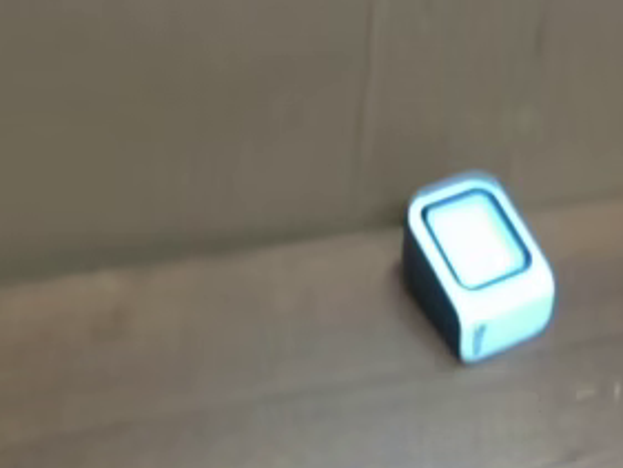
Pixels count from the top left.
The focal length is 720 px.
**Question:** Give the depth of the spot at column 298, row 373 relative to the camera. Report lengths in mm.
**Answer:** About 598 mm from the camera.

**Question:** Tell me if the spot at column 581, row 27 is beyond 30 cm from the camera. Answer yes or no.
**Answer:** yes

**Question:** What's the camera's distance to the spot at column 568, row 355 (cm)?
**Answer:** Looks like 61 cm.

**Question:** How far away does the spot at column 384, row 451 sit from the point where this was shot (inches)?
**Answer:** Around 22 in.

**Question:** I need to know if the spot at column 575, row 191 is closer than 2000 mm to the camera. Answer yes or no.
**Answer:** yes

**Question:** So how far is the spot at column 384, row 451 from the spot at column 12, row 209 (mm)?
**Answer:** Close to 388 mm.

